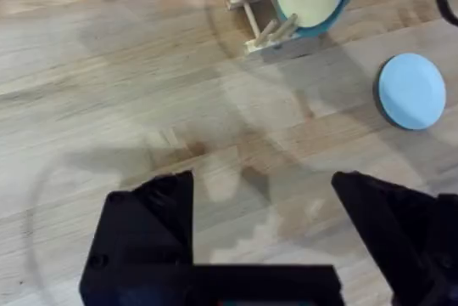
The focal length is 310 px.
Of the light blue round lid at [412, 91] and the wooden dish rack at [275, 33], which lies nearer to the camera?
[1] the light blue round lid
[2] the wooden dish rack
2
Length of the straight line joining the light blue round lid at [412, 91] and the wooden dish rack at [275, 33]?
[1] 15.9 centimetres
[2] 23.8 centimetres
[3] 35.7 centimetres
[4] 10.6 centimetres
2
